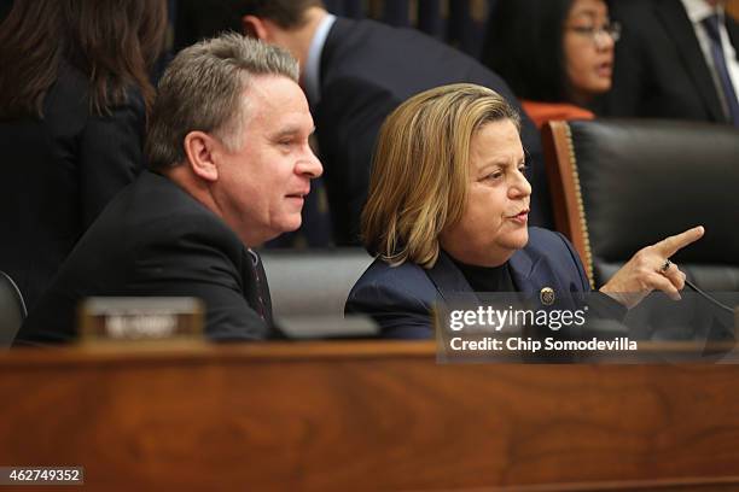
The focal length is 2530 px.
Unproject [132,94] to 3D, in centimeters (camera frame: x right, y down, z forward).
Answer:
(-45, -28, 476)

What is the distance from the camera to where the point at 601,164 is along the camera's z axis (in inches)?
231

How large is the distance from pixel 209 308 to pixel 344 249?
1858 mm

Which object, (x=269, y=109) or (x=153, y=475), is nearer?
(x=153, y=475)

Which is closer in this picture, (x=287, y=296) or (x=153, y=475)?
(x=153, y=475)

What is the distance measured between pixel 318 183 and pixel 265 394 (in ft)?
17.7

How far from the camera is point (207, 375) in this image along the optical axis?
2.56 m

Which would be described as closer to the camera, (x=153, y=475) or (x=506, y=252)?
(x=153, y=475)

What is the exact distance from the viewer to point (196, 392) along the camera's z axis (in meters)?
2.56

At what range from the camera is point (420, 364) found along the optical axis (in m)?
2.71

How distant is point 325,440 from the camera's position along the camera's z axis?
8.61 feet

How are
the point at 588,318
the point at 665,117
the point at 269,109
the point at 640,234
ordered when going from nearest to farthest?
the point at 588,318
the point at 269,109
the point at 640,234
the point at 665,117

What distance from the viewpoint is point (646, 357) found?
2.89 metres

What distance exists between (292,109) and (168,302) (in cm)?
139

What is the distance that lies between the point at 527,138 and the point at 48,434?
311 cm

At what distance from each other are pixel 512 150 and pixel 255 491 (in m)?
1.52

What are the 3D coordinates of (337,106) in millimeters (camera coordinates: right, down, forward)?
(-71, -308, 5591)

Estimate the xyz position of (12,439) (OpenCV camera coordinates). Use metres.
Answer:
(-0.36, 0.20, 2.56)

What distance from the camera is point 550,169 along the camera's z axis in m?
5.90

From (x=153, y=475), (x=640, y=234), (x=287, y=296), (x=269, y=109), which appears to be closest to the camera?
(x=153, y=475)

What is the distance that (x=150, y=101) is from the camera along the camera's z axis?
15.6 feet

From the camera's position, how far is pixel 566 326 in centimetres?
297

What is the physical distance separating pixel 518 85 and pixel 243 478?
12.7 feet
